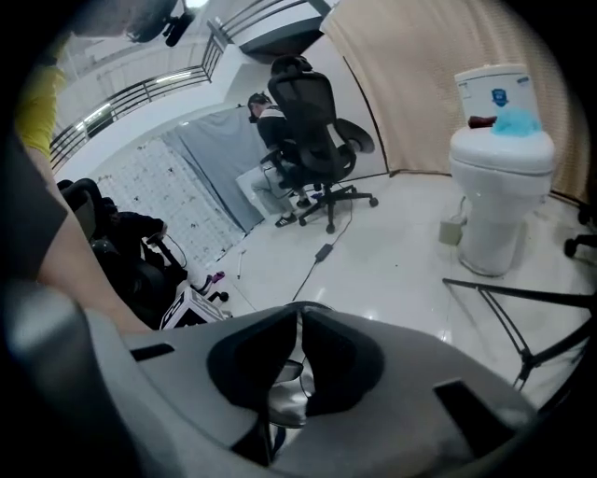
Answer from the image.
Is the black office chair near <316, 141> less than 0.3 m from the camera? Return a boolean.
False
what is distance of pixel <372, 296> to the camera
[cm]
48.8 cm
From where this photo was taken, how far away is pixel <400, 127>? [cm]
85.8 cm
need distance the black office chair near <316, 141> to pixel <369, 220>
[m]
0.583 m
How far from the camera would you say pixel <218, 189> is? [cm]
154.9 cm
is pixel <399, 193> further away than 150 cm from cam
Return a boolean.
False
